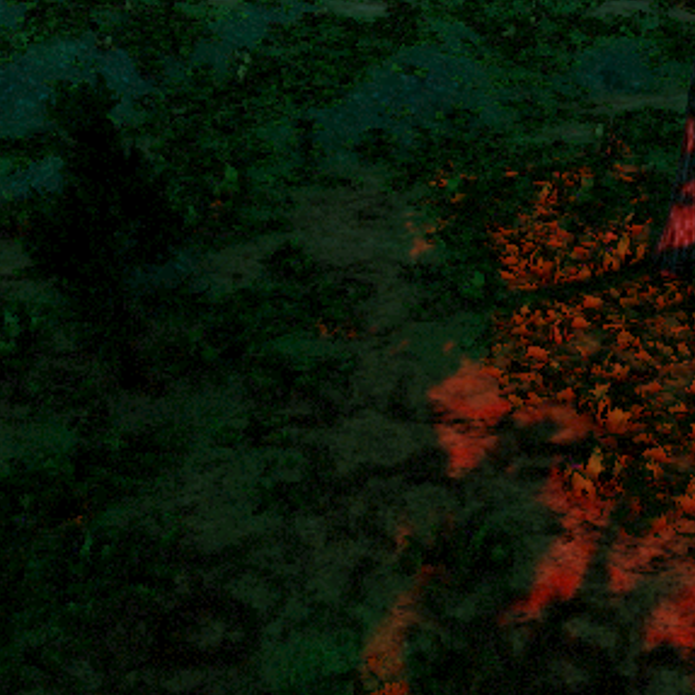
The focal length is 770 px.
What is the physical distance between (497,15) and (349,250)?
12.8 meters

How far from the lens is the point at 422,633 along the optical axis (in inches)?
269

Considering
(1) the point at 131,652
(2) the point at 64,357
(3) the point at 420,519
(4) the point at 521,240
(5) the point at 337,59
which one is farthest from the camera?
(5) the point at 337,59

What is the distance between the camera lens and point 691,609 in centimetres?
684

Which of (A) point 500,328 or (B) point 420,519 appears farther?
(A) point 500,328

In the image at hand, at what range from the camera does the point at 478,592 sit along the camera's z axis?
7.16 meters

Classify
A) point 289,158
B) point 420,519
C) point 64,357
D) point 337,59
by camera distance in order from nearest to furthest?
point 420,519 → point 64,357 → point 289,158 → point 337,59

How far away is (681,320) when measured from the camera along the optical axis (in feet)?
33.2

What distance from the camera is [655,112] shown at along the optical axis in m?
16.7

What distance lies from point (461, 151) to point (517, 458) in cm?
917

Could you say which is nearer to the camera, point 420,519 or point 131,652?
point 131,652

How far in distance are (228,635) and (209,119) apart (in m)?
12.7

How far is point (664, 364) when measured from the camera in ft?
31.1

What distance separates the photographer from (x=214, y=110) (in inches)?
682

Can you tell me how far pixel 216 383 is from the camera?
9886 millimetres

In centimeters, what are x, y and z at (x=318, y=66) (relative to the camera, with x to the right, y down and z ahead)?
(-63, -672, 1815)

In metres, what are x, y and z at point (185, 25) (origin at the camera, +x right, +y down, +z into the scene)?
(-4.08, -8.33, 19.97)

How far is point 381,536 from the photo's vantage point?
7.79m

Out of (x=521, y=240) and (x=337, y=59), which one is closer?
(x=521, y=240)

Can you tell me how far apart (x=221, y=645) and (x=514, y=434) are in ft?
12.9

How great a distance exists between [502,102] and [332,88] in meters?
3.97

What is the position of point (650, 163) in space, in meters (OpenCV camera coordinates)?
(5.72, -3.48, 13.77)

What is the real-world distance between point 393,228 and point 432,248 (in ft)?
3.86
